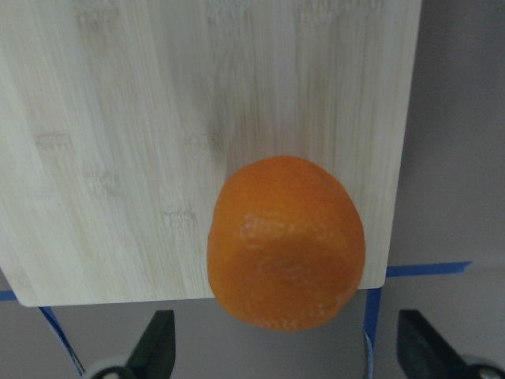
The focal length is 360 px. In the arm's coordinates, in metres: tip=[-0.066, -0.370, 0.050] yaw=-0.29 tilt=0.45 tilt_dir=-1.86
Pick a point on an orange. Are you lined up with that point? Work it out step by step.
Orange: at (286, 246)
Where the gripper would land: (276, 243)
Error right in the image ~ 0.001 m
Error up in the image ~ 0.047 m
Image right, in the arm's axes = (cos(yaw), sin(yaw)) = (cos(-0.29), sin(-0.29)) = (0.958, -0.286)
Image up, in the arm's axes = (-sin(yaw), cos(yaw)) = (0.286, 0.958)
Move = error right * image right + error up * image up = 0.001 * (0.958, -0.286) + 0.047 * (0.286, 0.958) = (0.014, 0.045) m
Target = tip + move = (-0.066, -0.370) + (0.014, 0.045) = (-0.052, -0.325) m
Distance to move = sqrt(0.014**2 + 0.045**2) = 0.047 m
Lined up (within 0.02 m)? 0.047 >= 0.02, so no
